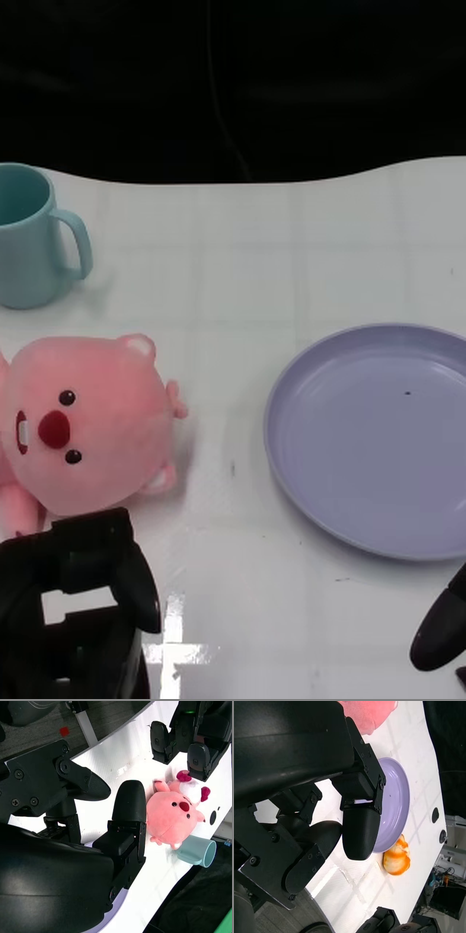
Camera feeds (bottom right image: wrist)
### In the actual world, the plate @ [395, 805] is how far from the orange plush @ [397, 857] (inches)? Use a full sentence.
Between the plate @ [395, 805] and the orange plush @ [397, 857], the distance is 4.9 in.

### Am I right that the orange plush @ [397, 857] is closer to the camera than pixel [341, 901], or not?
no

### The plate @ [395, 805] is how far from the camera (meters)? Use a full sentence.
From the lens, the plate @ [395, 805] is about 0.462 m away.

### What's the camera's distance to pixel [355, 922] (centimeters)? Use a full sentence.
From the viewpoint of this photo, pixel [355, 922] is 43.0 cm away.

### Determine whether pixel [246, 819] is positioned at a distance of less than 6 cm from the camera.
no

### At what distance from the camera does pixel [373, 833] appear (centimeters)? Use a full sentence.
The distance between the lens and pixel [373, 833] is 12.9 cm.

